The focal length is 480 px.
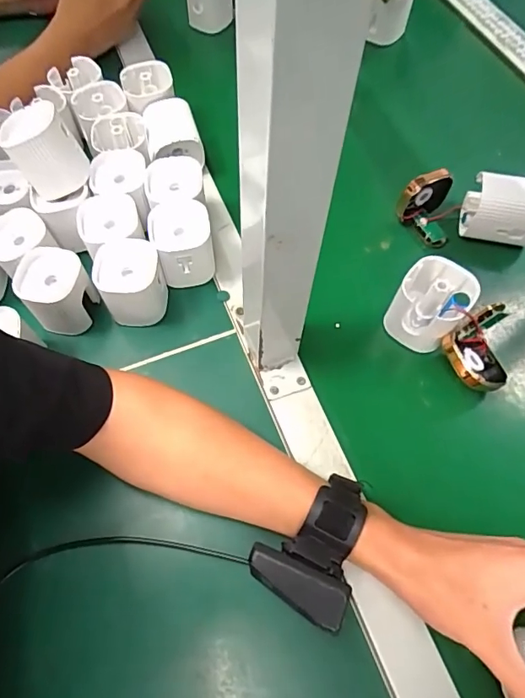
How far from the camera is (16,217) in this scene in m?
0.424

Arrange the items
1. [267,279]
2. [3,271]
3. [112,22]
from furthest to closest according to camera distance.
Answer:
[112,22]
[3,271]
[267,279]

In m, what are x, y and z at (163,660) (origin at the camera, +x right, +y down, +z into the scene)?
(-0.074, 0.225, 0.345)

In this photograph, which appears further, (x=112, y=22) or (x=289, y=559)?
(x=112, y=22)

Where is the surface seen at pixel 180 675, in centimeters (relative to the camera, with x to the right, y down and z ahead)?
(-6.0, 23.2, 34.0)

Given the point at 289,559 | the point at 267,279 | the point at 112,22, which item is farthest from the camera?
the point at 112,22

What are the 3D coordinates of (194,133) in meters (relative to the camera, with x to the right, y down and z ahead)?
(-0.074, -0.228, 0.497)

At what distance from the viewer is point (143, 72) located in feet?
1.686

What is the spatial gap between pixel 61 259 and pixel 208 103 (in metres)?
0.347

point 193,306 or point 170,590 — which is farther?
point 193,306

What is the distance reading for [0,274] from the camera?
16.33 inches

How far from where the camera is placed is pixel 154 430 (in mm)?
341

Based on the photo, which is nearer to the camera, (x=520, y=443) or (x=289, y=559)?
(x=289, y=559)

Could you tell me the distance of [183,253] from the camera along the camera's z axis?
0.415 metres

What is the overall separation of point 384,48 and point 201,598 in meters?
0.681

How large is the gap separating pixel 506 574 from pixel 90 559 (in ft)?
0.937

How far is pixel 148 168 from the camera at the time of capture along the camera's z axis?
44.3 cm

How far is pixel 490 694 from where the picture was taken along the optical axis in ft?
1.080

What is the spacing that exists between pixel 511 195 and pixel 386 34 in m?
0.323

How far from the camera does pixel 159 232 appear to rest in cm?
42.9

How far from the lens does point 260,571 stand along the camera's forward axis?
334mm

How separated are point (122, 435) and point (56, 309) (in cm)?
13.8

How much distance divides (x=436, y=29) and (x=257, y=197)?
40.1cm
